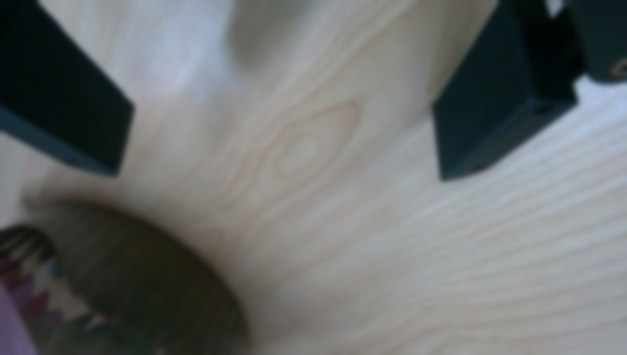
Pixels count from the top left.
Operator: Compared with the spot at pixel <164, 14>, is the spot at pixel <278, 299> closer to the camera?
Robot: no
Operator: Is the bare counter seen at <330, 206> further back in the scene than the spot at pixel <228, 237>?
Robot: no
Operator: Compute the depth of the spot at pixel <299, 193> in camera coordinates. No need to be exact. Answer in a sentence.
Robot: The depth is 14 cm.
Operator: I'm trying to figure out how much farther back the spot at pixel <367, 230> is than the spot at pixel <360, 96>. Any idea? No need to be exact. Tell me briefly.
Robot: By about 3 cm.
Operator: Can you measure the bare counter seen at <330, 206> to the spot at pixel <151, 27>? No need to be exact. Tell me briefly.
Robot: Just about 9 cm.
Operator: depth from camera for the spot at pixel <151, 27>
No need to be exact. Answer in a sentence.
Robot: The spot at pixel <151, 27> sits about 11 cm away.
